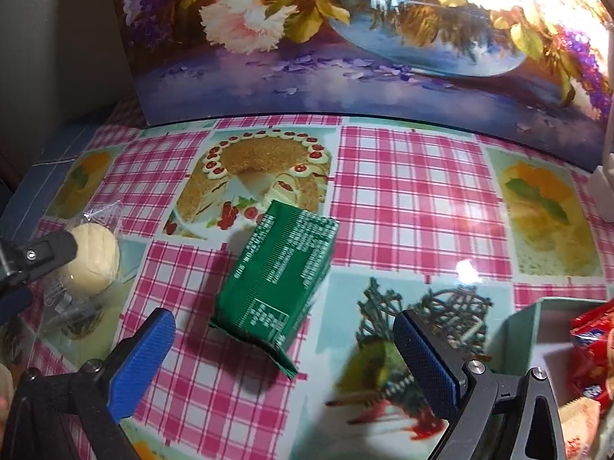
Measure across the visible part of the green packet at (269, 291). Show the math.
Real size ≈ 7.1 cm
Edges: (253, 345), (296, 207)
Apparent size = √((296 - 253)² + (345 - 207)²) = 145 px
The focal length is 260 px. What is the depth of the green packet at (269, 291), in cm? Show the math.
Distance from the camera = focal length · real size / apparent size = 260 · 7.1 / 145 = 12.7 cm
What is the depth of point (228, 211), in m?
0.18
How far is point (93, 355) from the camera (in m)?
0.14
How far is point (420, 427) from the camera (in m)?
0.09
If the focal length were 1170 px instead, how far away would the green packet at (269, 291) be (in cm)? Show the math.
Distance from the camera = focal length · real size / apparent size = 1170 · 7.1 / 145 = 57.3 cm
